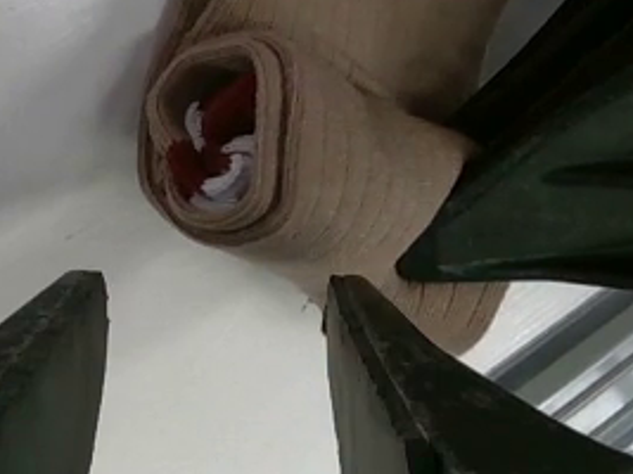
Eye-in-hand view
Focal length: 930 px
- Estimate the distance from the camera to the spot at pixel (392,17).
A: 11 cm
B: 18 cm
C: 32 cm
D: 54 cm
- B
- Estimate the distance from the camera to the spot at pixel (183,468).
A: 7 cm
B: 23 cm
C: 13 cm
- B
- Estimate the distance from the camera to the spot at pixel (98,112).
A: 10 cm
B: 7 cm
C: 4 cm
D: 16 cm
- D
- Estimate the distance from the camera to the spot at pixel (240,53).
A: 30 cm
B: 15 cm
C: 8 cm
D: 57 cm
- B
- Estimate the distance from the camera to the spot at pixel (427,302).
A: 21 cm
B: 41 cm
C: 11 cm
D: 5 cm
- A
